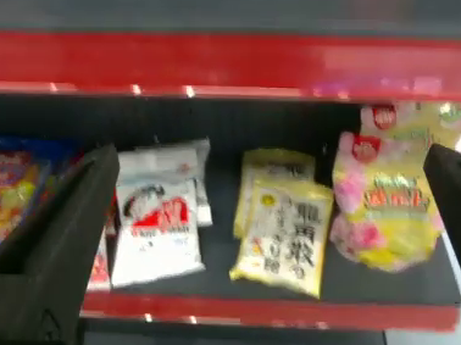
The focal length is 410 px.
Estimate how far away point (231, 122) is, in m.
0.73
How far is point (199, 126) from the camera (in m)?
0.74
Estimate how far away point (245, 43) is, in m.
0.27
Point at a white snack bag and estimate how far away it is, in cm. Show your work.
Location: (157, 245)
Endpoints: (147, 181), (157, 278)
Apparent size = √((157 − 147)² + (278 − 181)²) = 98 px
Actual size ≈ 15.9 cm
Depth = focal length × actual size / apparent size = 410 × 15.9 / 98 = 66.5 cm
